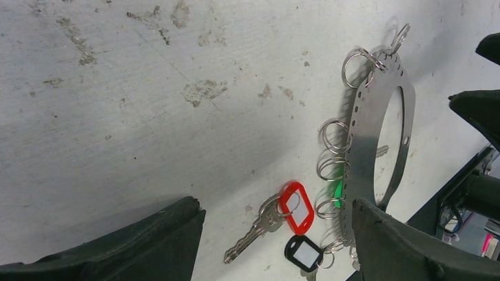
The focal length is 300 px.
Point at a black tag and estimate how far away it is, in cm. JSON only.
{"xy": [304, 253], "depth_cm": 23.1}
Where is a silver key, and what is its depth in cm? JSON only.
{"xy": [268, 220], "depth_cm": 19.4}
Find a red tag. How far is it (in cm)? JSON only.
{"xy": [301, 216], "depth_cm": 21.5}
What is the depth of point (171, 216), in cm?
11.2
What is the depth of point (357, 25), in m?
0.190
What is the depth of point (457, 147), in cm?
40.0
